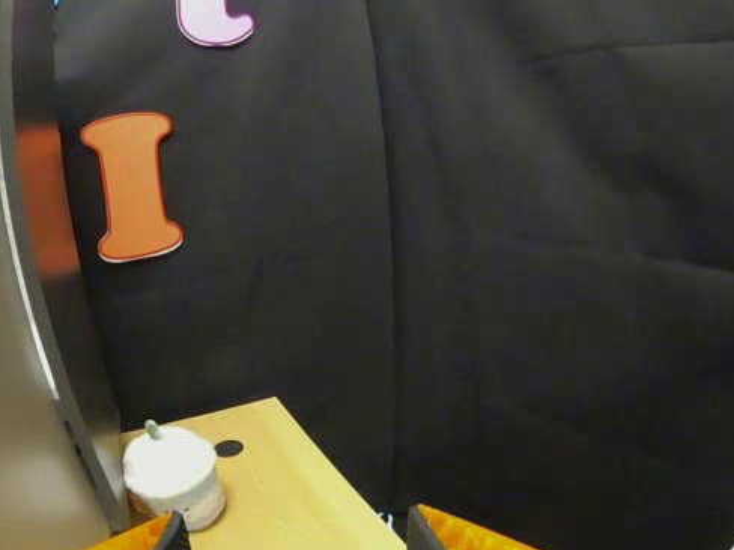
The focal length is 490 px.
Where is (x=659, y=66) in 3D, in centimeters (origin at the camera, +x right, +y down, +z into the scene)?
(39.6, -30.8, 48.5)

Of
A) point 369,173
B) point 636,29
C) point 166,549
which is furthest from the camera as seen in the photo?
point 369,173

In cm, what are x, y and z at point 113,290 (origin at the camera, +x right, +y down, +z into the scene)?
(-43.2, 2.7, 74.3)

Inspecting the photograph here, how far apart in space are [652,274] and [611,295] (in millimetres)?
78

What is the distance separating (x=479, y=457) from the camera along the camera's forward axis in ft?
2.923

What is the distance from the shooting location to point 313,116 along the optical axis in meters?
0.889

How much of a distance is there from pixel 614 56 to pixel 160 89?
72.7 cm

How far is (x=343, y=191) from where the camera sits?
946mm

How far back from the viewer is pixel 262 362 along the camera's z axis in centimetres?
92.2

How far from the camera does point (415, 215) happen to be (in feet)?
3.151

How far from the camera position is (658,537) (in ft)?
1.772

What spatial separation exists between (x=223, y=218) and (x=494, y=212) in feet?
1.557

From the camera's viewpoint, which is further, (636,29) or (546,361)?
(546,361)

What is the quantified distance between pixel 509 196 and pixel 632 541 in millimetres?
682

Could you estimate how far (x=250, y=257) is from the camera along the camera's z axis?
2.856ft

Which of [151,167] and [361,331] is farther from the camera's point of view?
[361,331]

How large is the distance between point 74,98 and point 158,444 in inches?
25.27

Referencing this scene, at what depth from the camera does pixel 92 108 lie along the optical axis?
0.667 metres

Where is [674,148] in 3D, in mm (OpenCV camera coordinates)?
(402, -186, 505)

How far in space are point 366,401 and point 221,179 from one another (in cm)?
63.6

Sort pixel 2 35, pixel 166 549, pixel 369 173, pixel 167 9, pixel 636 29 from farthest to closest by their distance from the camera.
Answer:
pixel 369 173, pixel 167 9, pixel 636 29, pixel 2 35, pixel 166 549

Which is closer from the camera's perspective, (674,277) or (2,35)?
(2,35)

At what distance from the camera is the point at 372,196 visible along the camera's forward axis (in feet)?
3.217
